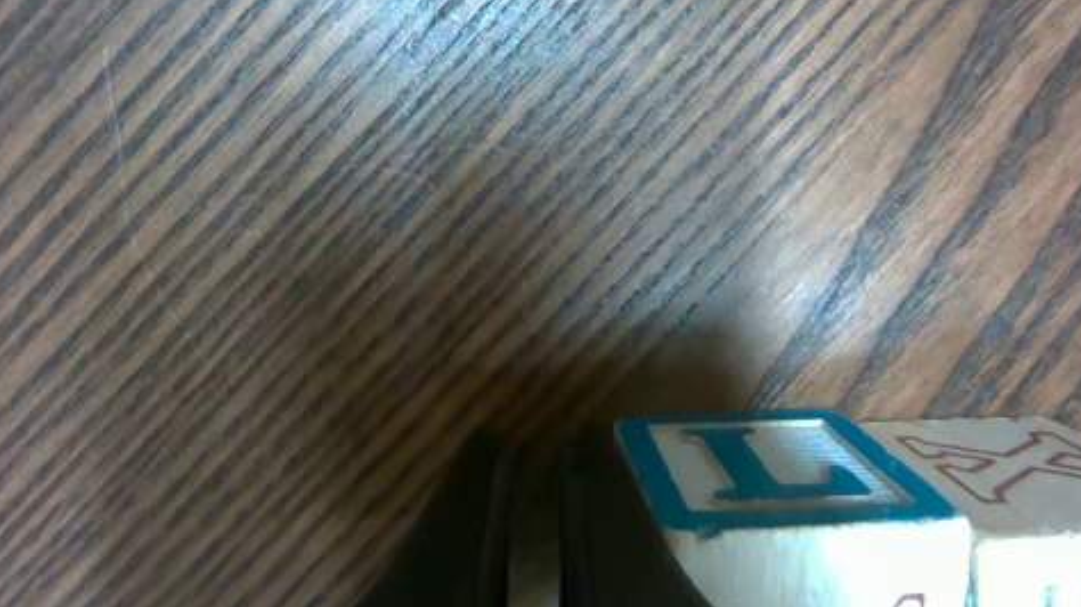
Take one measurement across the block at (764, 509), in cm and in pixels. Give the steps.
True size ≈ 3.0 cm
Edges: (650, 508), (955, 512)
Size in the image = √((955 − 650)² + (512 − 508)²) = 305 px
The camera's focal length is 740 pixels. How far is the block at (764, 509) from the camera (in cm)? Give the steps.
Distance from the camera = focal length × true size / size in the image = 740 × 3.0 / 305 = 7.3 cm
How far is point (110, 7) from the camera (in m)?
0.092
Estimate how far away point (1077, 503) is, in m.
0.078
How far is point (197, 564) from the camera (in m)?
0.097
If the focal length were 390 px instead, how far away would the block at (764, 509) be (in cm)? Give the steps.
Distance from the camera = focal length × true size / size in the image = 390 × 3.0 / 305 = 3.8 cm
